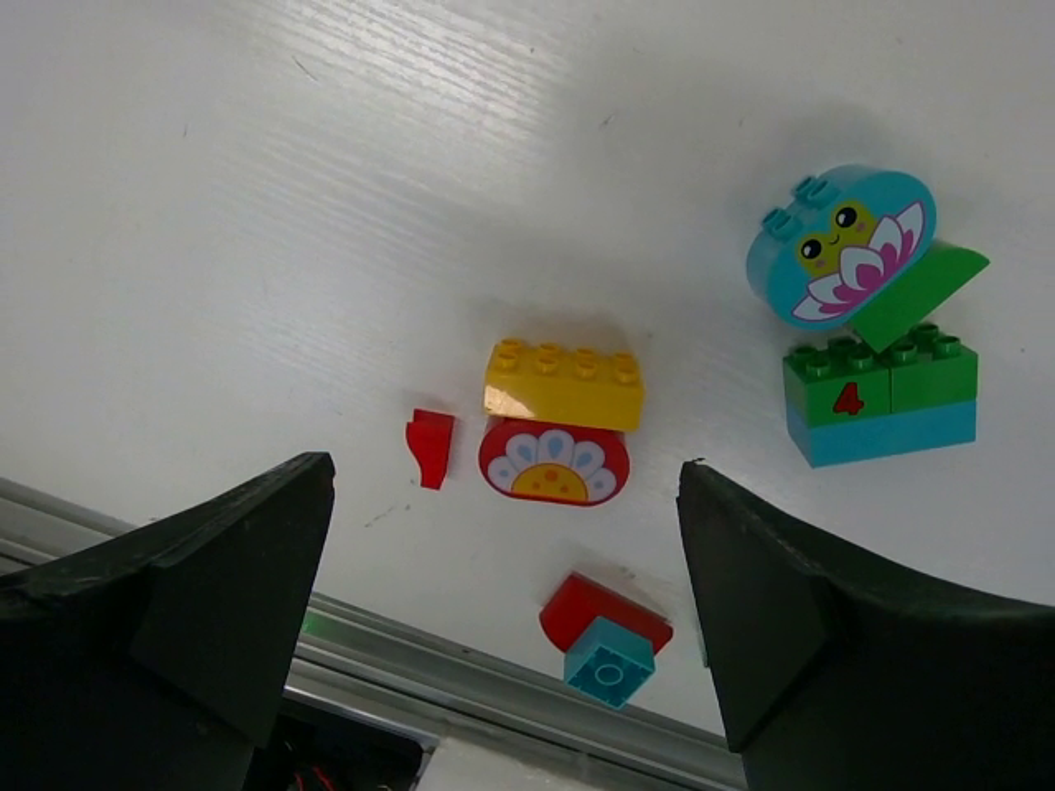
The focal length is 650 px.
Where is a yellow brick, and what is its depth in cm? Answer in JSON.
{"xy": [544, 383], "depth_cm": 25.8}
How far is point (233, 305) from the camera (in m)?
0.286
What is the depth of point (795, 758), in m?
0.085
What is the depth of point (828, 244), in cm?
22.8
